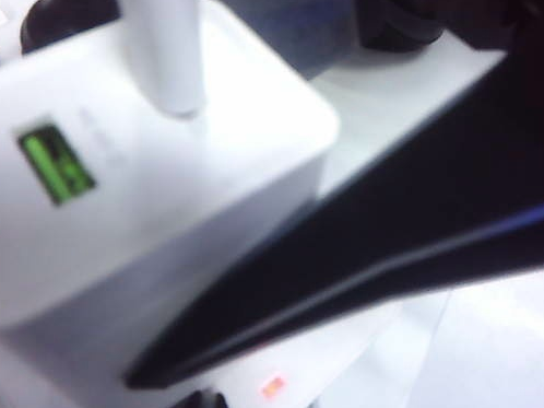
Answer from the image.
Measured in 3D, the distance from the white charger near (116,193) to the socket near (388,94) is 6.6 inches.
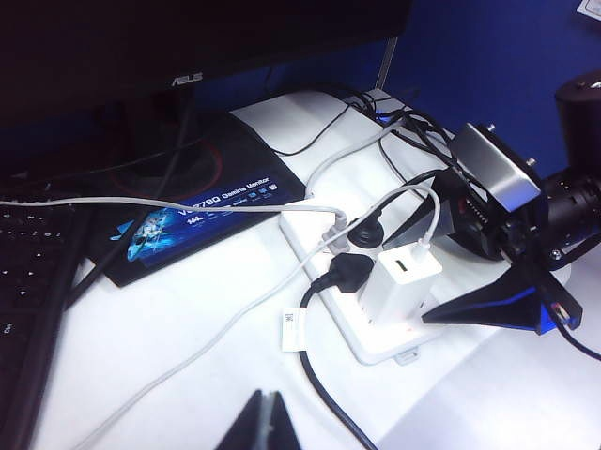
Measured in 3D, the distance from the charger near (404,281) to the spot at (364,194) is 9.1 inches.
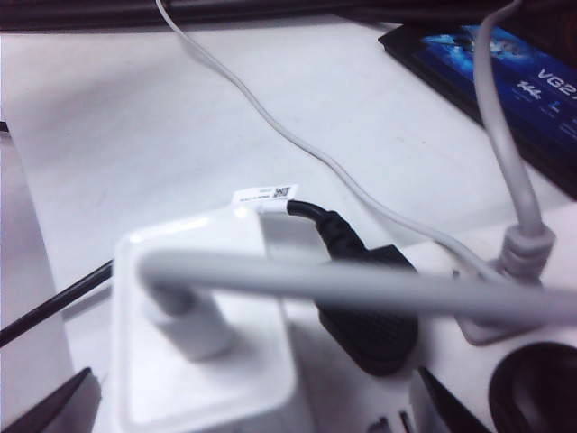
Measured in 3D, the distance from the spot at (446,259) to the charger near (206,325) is 4.5 inches.
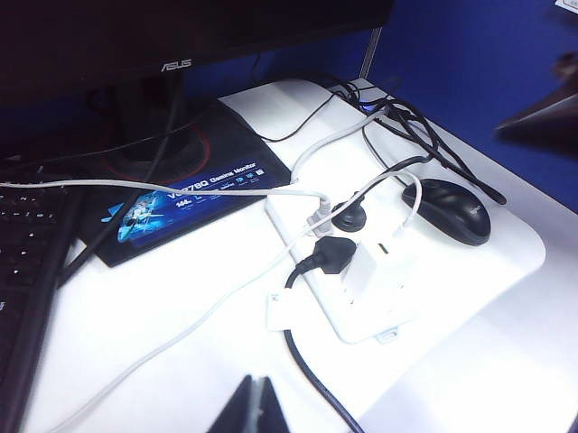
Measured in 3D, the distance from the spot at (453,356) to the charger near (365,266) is 6.6 inches.
